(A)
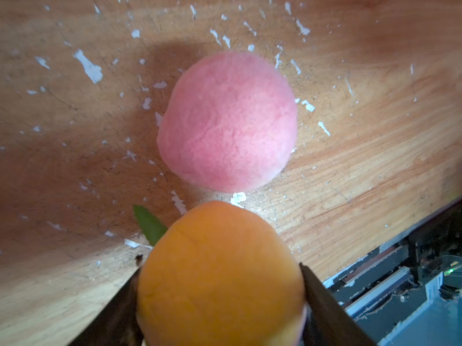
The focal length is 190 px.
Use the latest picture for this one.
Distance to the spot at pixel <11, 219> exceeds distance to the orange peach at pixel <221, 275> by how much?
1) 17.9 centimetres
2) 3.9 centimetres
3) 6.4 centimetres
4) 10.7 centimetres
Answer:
2)
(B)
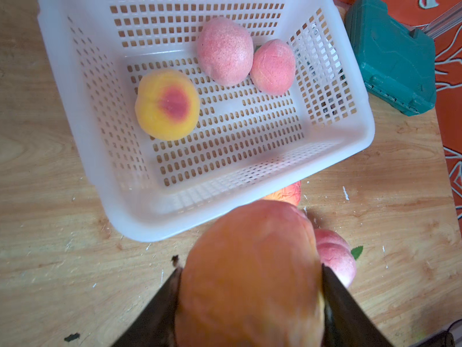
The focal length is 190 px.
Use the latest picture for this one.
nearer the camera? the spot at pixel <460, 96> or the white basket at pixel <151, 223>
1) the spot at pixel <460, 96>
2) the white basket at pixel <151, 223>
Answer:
2)
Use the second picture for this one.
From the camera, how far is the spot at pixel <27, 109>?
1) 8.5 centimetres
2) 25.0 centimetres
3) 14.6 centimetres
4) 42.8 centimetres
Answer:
2)
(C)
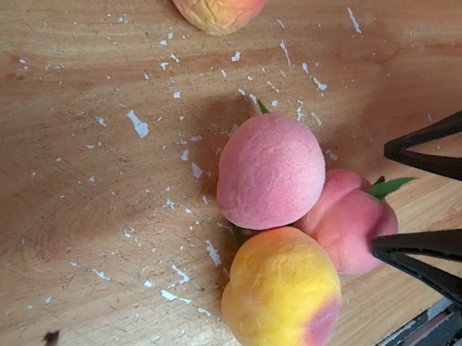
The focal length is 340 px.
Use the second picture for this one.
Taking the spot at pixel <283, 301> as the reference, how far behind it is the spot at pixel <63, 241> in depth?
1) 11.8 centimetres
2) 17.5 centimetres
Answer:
2)
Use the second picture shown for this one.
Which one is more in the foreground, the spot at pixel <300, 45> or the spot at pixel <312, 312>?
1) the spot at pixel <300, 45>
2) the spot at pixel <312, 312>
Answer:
2)
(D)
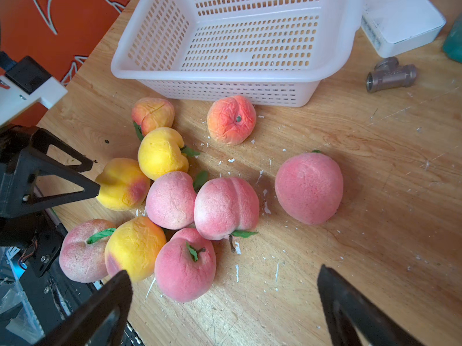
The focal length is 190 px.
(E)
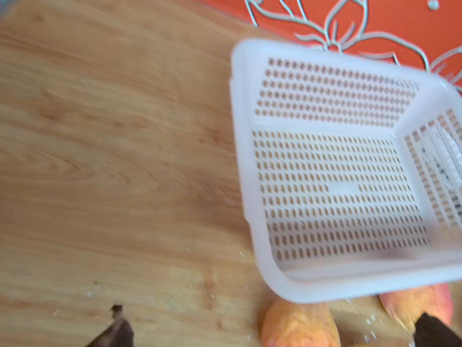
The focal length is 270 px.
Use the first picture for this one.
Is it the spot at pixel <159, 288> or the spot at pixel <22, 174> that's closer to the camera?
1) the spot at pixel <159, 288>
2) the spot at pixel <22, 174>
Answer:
1)
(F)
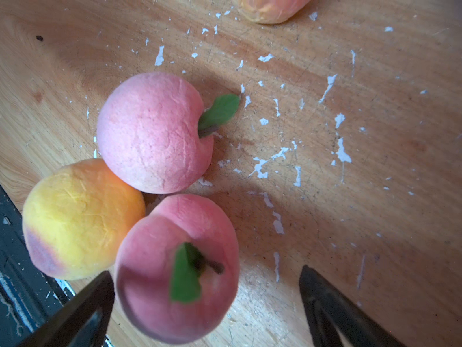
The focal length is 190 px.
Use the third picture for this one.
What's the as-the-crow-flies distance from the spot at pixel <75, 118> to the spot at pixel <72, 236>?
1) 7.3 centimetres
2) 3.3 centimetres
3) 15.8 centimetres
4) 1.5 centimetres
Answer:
1)
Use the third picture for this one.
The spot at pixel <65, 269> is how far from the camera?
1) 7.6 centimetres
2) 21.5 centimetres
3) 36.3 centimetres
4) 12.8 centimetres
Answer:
2)
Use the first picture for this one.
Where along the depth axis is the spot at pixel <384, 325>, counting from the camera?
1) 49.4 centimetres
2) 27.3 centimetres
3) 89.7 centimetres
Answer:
2)
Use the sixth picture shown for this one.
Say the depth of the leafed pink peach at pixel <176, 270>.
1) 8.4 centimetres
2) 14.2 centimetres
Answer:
1)
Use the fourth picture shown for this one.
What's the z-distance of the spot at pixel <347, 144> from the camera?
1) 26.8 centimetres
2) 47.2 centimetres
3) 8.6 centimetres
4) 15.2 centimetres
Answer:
1)
